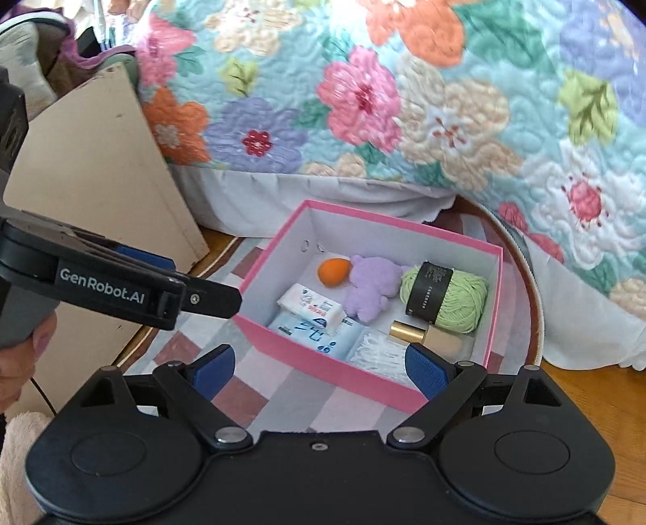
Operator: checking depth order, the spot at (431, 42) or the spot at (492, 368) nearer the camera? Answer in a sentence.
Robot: The closer one is the spot at (431, 42).
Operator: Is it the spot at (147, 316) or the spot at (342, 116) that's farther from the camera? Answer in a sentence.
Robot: The more distant is the spot at (342, 116).
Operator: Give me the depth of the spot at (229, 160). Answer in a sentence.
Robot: The depth is 45.6 cm.
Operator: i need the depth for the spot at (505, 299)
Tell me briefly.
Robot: Roughly 35.8 cm from the viewpoint.
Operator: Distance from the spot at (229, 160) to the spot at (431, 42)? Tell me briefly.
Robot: Around 36.2 cm.
